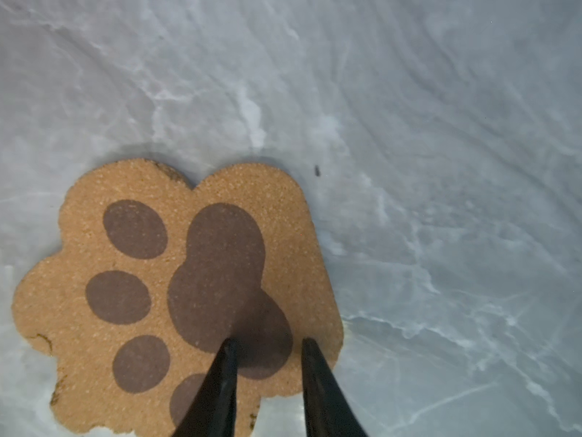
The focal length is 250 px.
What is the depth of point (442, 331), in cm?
10.9
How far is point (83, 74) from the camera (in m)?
0.10
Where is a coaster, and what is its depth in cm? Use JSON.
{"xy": [176, 265], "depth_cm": 9.7}
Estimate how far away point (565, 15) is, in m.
0.10
